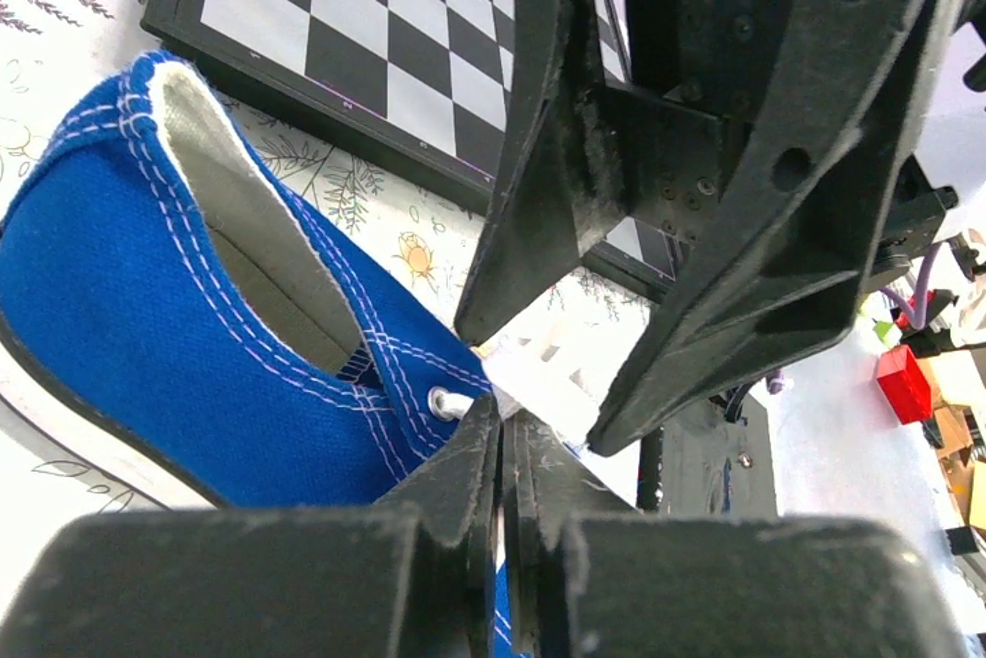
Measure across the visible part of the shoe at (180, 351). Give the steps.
Physical span ≈ 7.5 cm
Endpoints: (77, 454), (320, 214)
Apparent span = √((320 - 77)² + (454 - 214)²) = 342 px
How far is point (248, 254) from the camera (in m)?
0.166
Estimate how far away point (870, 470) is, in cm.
55.4
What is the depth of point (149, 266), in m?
0.114
